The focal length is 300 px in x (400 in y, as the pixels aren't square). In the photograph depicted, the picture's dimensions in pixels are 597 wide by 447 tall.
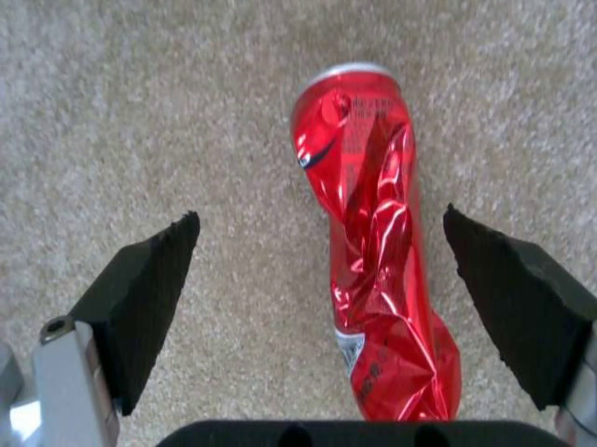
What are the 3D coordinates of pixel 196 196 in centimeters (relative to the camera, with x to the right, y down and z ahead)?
(-6.3, -1.2, 18.6)

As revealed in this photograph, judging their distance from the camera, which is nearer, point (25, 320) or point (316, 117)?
point (316, 117)

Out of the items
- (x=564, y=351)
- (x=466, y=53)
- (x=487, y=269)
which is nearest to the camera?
(x=564, y=351)

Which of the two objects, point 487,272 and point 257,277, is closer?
point 487,272

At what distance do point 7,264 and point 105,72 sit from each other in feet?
0.404

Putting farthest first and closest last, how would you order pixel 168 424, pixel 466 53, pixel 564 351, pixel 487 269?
pixel 168 424 → pixel 466 53 → pixel 487 269 → pixel 564 351

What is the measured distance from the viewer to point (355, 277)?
0.444ft

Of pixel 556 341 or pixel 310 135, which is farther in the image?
pixel 310 135

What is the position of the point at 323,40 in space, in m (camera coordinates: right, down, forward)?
(0.013, -0.076, 0.168)

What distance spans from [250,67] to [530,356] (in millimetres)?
159

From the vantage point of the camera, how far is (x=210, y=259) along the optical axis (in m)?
0.190

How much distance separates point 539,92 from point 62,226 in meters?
0.290

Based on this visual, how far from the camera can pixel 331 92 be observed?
0.396 feet

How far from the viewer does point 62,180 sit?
0.193 metres

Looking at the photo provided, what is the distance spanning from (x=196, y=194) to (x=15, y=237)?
0.423ft

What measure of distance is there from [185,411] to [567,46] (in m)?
0.276

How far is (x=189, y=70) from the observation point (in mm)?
177

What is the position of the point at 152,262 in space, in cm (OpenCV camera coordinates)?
(-4.3, 0.9, 8.9)

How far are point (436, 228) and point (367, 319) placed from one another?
6.6 cm

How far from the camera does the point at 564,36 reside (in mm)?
157

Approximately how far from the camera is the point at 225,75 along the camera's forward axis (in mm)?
175

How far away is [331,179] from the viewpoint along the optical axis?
0.121m

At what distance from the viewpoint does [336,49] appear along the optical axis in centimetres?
16.8
